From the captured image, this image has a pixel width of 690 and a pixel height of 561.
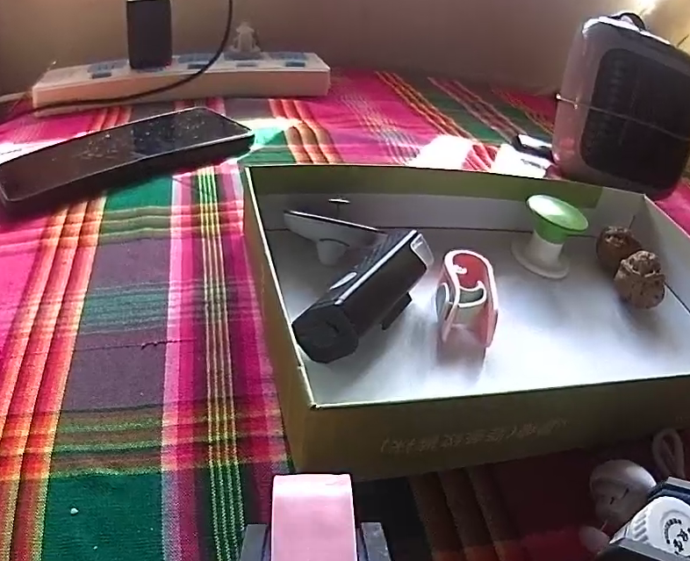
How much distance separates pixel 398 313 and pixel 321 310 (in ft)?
0.132

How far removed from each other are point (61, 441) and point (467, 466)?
13.2 cm

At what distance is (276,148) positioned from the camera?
1.149ft

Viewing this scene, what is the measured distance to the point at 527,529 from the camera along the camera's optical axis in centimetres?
14.9

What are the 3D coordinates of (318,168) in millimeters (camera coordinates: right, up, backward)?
(-12, 53, -249)

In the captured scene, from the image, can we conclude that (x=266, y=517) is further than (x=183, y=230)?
No

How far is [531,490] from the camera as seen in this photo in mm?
162

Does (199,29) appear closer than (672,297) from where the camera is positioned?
No

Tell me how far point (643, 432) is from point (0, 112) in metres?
0.531

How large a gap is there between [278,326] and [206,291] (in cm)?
6.7

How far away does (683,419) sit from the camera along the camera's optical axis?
183mm

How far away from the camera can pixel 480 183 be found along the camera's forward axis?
27.4 centimetres

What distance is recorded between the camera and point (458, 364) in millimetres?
201

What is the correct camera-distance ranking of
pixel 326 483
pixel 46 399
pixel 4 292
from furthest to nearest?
pixel 4 292, pixel 46 399, pixel 326 483

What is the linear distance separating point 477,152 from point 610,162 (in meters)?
0.104

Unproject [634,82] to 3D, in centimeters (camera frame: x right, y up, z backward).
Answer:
(21.0, 15.7, -34.2)

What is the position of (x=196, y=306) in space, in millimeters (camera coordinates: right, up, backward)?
(-60, -10, -213)

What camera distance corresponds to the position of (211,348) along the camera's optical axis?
195 millimetres

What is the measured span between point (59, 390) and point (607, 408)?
0.188 m

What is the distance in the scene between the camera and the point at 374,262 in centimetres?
19.8

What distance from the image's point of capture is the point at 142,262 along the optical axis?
23.4cm

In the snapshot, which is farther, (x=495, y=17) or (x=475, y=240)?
(x=495, y=17)

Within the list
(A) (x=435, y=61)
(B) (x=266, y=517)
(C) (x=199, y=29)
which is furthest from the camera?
(A) (x=435, y=61)
